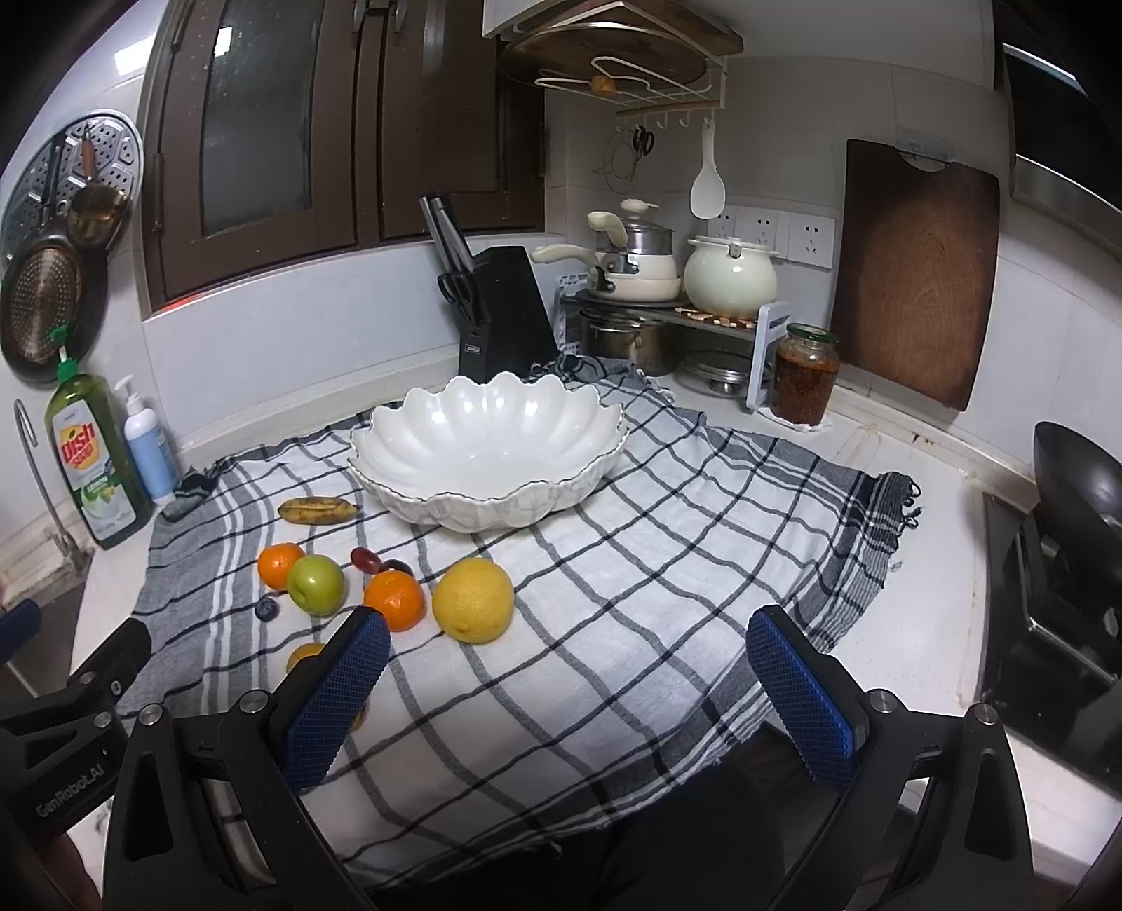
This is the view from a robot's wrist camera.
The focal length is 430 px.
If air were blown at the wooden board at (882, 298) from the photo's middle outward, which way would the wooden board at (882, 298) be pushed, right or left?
Right.
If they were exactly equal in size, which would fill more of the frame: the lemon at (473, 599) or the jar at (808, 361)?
The lemon.
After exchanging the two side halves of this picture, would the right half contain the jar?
No.
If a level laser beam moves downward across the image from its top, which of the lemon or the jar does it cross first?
The jar.
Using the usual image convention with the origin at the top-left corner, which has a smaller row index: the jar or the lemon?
The jar.
